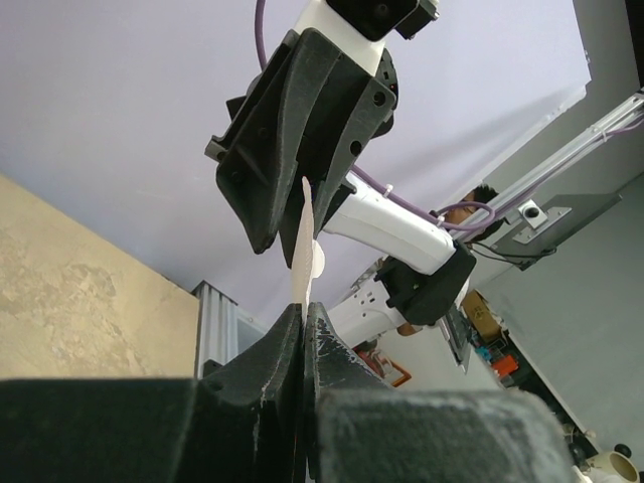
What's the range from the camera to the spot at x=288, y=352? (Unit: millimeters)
approx. 94 mm
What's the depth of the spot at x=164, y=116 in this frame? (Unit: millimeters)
approx. 638 mm
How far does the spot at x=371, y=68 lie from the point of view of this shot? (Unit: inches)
approx. 9.3 in
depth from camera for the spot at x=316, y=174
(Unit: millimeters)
approx. 213 mm
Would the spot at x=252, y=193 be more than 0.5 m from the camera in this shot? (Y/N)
N
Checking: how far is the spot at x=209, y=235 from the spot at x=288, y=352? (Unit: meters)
approx. 0.724 m
